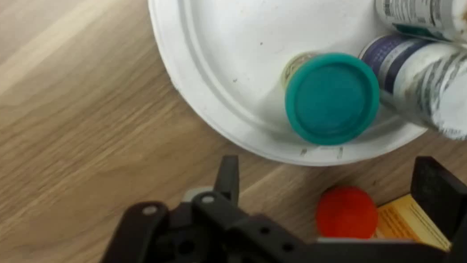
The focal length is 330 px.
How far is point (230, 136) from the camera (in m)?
0.211
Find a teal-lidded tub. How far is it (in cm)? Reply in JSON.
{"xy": [333, 99], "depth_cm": 17.6}
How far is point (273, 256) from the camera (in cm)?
8.2
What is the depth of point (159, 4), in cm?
17.5
